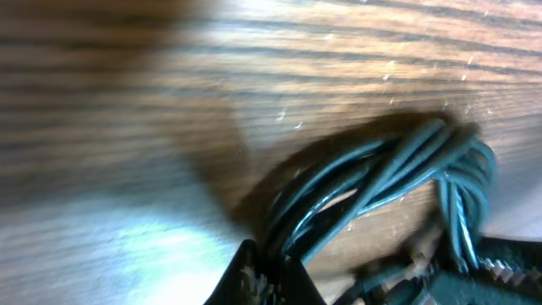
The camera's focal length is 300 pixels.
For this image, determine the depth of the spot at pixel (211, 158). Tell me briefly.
About 3.0 inches.

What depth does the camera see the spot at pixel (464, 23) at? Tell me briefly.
It's about 3.1 inches away.

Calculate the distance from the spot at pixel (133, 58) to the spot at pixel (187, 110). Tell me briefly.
0.6 inches or so.

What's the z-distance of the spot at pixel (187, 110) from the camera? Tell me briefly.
Its depth is about 2.6 inches.

